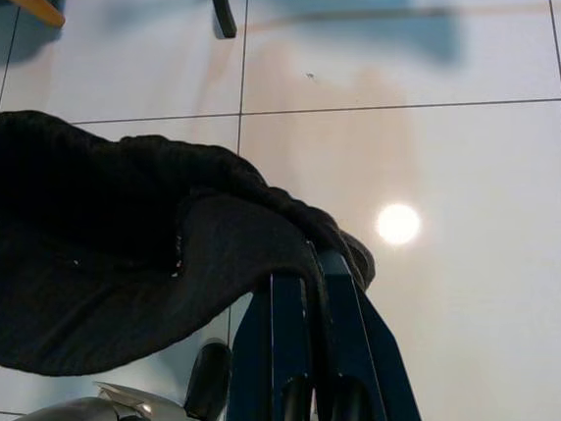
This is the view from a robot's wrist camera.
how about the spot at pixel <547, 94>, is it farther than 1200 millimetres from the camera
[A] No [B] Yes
A
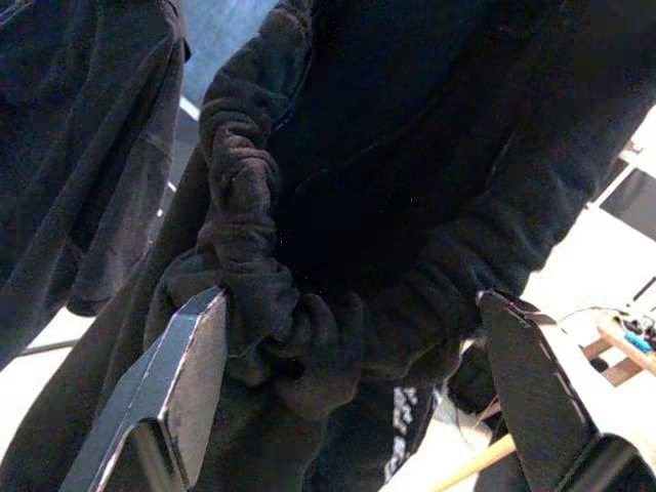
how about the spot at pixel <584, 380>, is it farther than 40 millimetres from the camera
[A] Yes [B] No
A
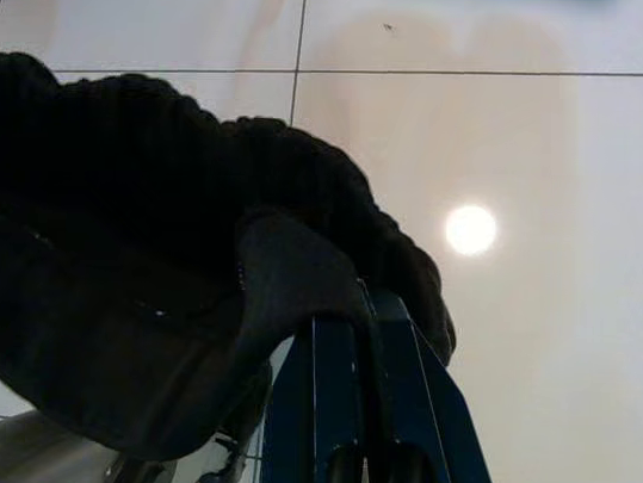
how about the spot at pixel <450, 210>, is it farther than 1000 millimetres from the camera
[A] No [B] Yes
A
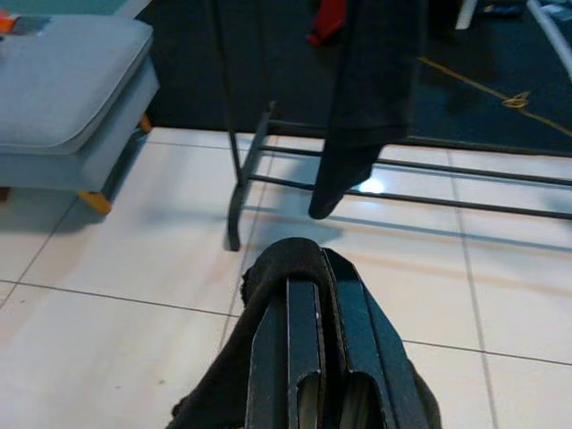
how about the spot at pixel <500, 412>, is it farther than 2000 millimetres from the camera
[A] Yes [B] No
B
